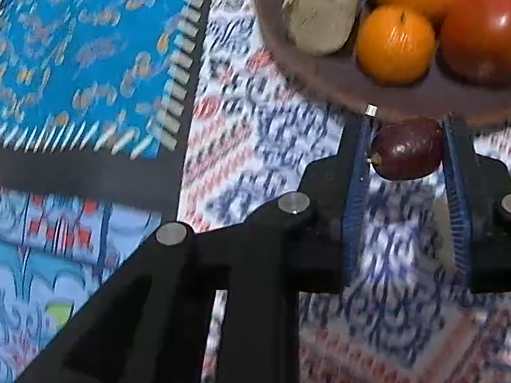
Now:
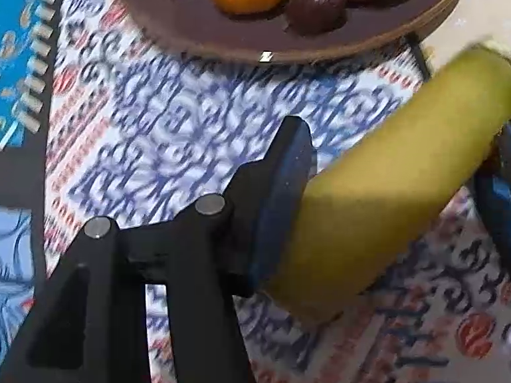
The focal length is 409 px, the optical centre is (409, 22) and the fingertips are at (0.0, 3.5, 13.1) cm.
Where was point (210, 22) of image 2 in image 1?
[359, 84]
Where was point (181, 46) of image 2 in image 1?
[327, 99]
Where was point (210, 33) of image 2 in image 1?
[362, 94]
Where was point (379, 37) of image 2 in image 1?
[494, 113]
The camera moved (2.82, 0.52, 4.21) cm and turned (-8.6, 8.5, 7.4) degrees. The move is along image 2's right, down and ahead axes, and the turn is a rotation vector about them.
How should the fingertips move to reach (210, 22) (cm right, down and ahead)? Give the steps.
In image 1: (359, 84)
Lens distortion: too large to triangulate
Estimated depth ≈ 14.6 cm
Right of the camera ≈ -7.7 cm
Down from the camera ≈ 0.0 cm
From the fingertips = (right, down, depth) - fingertips = (-7.7, 0.0, 14.6) - (0.0, 3.5, 13.1) = (-7.7, -3.5, 1.5) cm
Would closing now pinch that exact spot? no
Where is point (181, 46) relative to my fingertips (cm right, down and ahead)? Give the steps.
In image 1: (327, 99)
Lens distortion: too large to triangulate
Estimated depth ≈ 12.9 cm
Right of the camera ≈ -8.1 cm
Down from the camera ≈ 0.9 cm
From the fingertips = (right, down, depth) - fingertips = (-8.1, 0.9, 12.9) - (0.0, 3.5, 13.1) = (-8.1, -2.6, -0.2) cm
Would closing now pinch that exact spot? no
